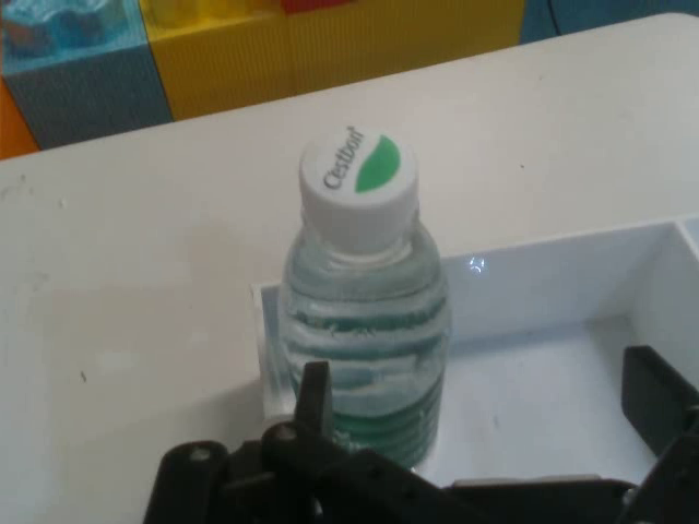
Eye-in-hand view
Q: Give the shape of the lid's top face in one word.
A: round
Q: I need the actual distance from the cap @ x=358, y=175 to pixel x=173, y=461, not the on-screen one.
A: about 0.084 m
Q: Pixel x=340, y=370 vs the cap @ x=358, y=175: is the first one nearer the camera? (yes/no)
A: no
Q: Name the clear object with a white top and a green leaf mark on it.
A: a water bottle
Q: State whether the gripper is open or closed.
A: The gripper is open.
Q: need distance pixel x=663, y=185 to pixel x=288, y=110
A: about 0.257 m
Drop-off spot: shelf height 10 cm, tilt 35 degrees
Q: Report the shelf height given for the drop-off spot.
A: 10 cm
